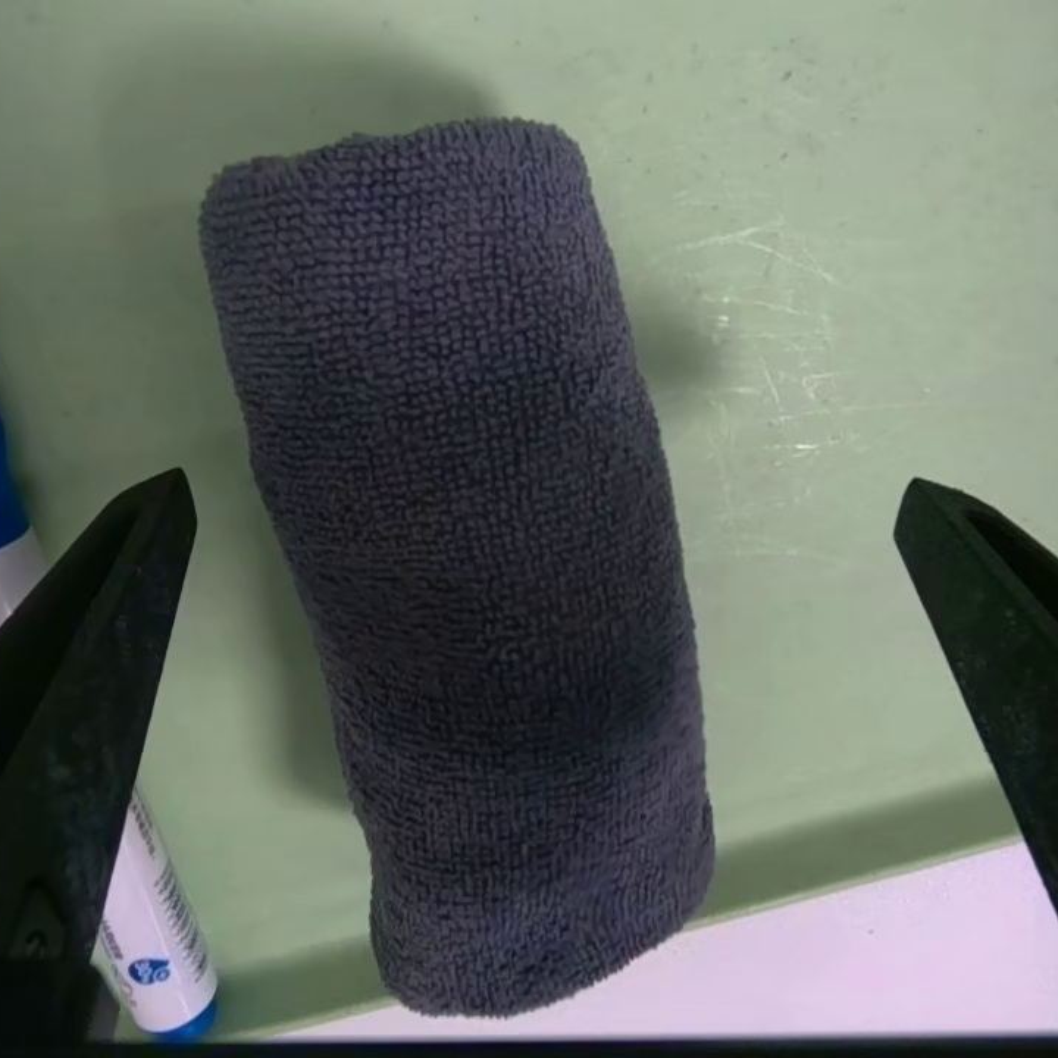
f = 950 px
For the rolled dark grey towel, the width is 0.051 metres.
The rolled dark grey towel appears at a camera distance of 0.112 metres.
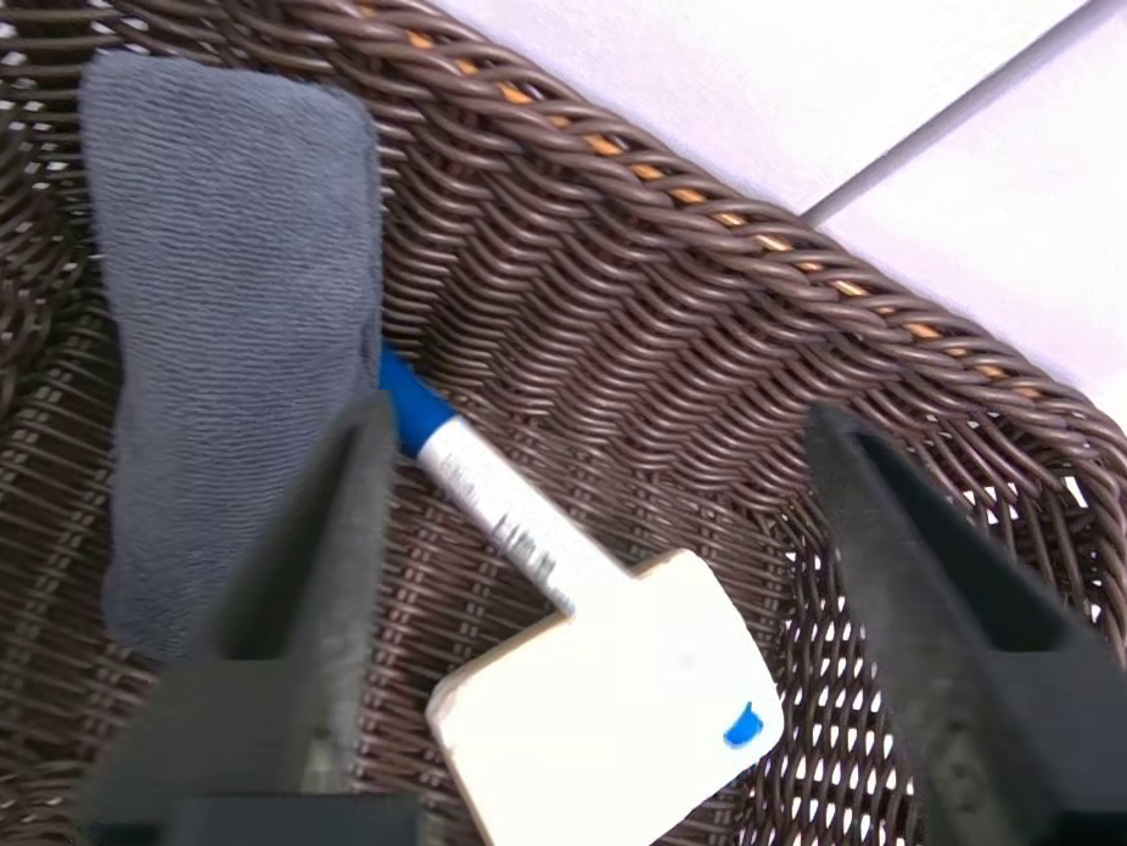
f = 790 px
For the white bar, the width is 0.090 metres.
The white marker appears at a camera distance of 0.213 metres.
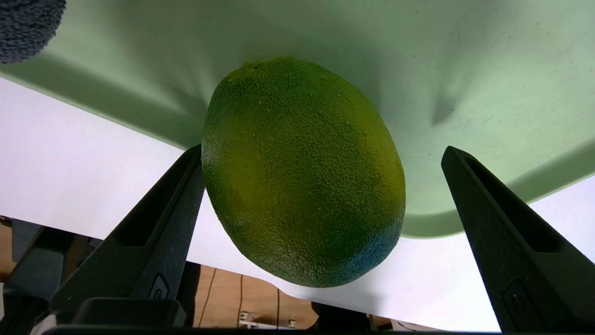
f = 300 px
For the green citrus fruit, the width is 0.054 metres.
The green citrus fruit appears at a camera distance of 0.076 metres.
